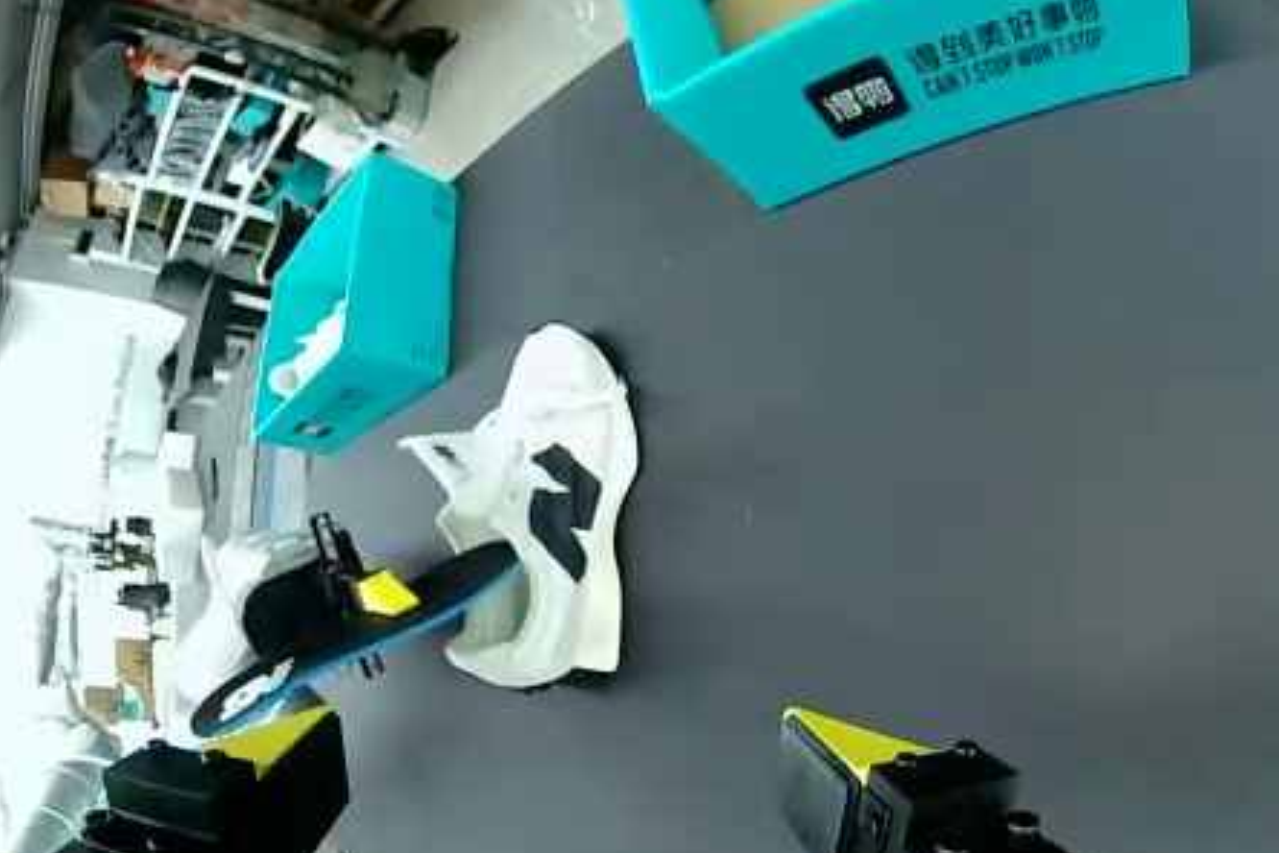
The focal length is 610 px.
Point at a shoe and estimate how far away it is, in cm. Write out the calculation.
Position in the image: (540, 479)
Opposite edges: (441, 529), (629, 488)
Span in pixels = √((629 − 441)² + (529 − 488)²) = 192 px
Physical span ≈ 14.5 cm
Distance = focal length × physical span ÷ span in pixels = 610 × 14.5 ÷ 192 = 46.1 cm
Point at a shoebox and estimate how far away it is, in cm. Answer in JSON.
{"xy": [373, 252], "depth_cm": 63.7}
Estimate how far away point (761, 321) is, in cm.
39.4
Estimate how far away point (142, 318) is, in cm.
381.6
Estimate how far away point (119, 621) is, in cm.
356.7
